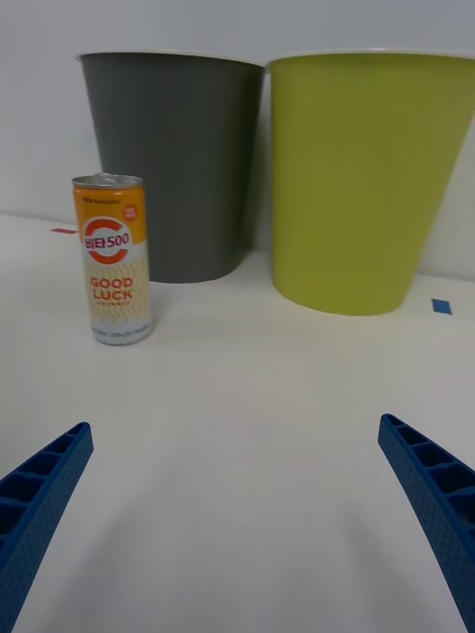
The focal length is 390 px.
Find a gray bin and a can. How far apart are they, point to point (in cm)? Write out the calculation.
Gray bin: pixel (192, 136), depth ≈ 37.5 cm
Can: pixel (111, 219), depth ≈ 28.0 cm
Gap across the image ≈ 11.5 cm
Depth gap = 37.5 - 28.0 = 9.5 cm
Total distance = sqrt(gap across the image^2 + depth gap^2) = sqrt(11.5^2 + 9.5^2) = 14.9 cm
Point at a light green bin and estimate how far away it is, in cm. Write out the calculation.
Position in the image: (360, 170)
Edge pixels: (372, 51), (372, 314)
Size in the image = 314 - 51 = 263 px
True size ≈ 23.2 cm
Depth = focal length * true size / size in the image = 390 * 23.2 / 263 = 34.4 cm
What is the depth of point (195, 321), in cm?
38.0
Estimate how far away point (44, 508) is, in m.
0.105
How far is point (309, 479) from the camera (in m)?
0.220
